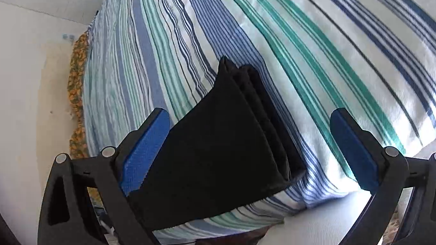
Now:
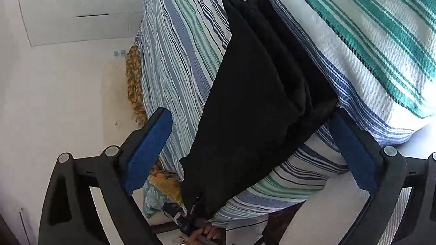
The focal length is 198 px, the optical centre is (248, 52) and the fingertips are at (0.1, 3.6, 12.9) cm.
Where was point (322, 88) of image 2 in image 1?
[297, 161]
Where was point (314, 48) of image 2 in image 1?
[297, 132]
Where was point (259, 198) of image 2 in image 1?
[211, 226]
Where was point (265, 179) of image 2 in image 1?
[225, 213]
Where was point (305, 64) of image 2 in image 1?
[285, 141]
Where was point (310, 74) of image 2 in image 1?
[289, 151]
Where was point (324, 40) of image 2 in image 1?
[307, 130]
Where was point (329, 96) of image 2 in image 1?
[301, 167]
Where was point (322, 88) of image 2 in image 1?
[297, 162]
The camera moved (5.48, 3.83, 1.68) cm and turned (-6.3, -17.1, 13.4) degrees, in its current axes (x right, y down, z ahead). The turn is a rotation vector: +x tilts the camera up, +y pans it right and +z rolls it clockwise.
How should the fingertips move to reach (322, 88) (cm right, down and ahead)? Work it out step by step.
In image 1: (297, 161)
Lens distortion: too large to triangulate
Estimated depth ≈ 12.3 cm
Right of the camera ≈ 4.8 cm
Down from the camera ≈ 2.3 cm
From the fingertips = (right, down, depth) - fingertips = (4.8, 2.3, 12.3) - (0.1, 3.6, 12.9) = (4.7, -1.3, -0.6) cm
Between the fingers? maybe
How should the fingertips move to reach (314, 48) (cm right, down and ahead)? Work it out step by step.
In image 1: (297, 132)
Lens distortion: small
With the camera's turn undone = (297, 132) rotated by (6.3, 17.1, -13.4) degrees = (381, 95)
Disparity in x = 381 - 314 = 67 px
Pixels from centre = 381 - 248 = 133 px
Depth = (focal length × move right - pixels from centre × move ahead) / disparity = (198 × 5.48 - 133 × 1.68) / 67 = (1085.04 - 223.44) / 67 = 861.6 / 67 = 12.9 cm
Right of the camera = (x - centre x) × depth / focal length = (314 - 248) × 12.9 / 198 = 4.3 cm
Down from the camera = (y - centre y) × depth / focal length = (48 - 52) × 12.9 / 198 = -0.3 cm
From the fingertips = (right, down, depth) - fingertips = (4.3, -0.3, 12.9) - (0.1, 3.6, 12.9) = (4.2, -3.9, 0.0) cm
Between the fingers? no
